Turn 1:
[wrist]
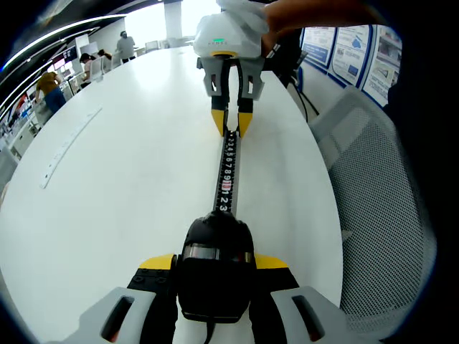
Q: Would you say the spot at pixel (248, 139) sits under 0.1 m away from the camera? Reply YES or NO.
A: NO
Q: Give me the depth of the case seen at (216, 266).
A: about 0.070 m
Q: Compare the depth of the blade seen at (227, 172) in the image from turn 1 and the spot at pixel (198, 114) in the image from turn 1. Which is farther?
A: the spot at pixel (198, 114) in the image from turn 1
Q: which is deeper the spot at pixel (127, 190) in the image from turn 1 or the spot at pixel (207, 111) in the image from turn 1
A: the spot at pixel (207, 111) in the image from turn 1
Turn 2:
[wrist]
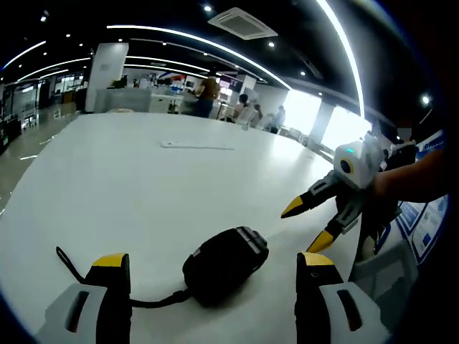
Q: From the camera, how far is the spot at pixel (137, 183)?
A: about 0.268 m
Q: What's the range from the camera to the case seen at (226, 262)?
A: about 0.114 m
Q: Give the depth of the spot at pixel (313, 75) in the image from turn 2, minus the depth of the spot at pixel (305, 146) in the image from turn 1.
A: 3.102 m
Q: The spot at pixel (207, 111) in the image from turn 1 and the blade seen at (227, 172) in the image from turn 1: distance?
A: about 0.174 m
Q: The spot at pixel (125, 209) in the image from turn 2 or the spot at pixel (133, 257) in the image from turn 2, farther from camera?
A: the spot at pixel (125, 209) in the image from turn 2
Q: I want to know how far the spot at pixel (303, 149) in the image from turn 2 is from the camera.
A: about 1.406 m
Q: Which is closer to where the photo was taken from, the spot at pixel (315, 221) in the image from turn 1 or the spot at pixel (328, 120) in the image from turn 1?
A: the spot at pixel (315, 221) in the image from turn 1
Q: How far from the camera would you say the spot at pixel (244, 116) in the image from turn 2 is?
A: about 3.430 m
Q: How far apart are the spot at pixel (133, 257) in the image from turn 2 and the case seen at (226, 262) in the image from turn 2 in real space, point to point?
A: about 0.121 m
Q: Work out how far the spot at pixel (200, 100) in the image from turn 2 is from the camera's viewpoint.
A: about 2.992 m
